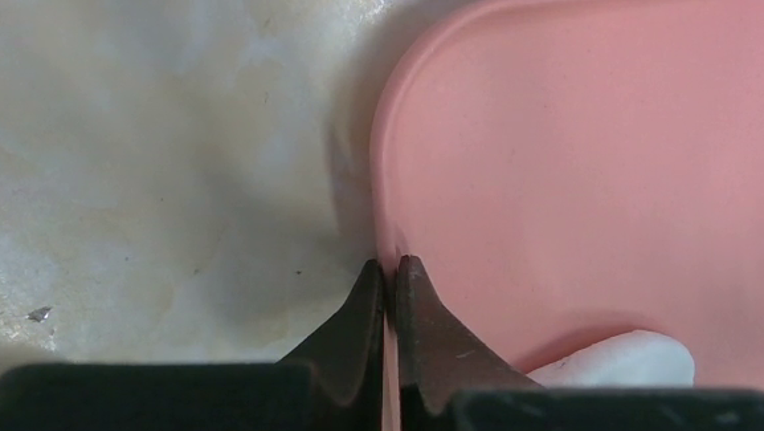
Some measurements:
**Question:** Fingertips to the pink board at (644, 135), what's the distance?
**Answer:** 8.7 centimetres

